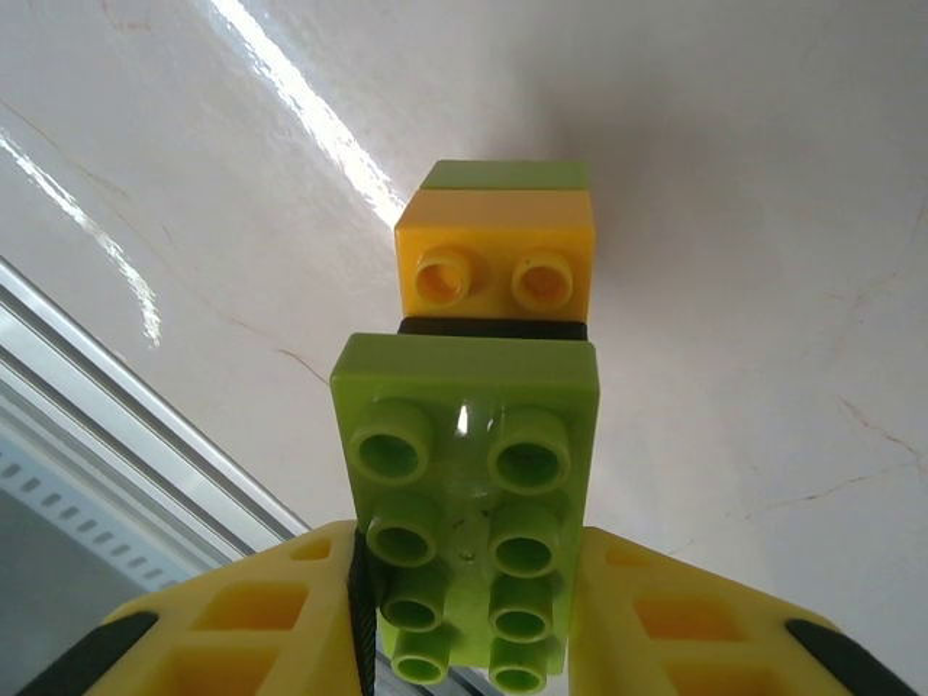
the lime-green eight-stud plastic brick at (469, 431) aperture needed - 3cm
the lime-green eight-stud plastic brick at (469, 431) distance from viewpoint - 7cm
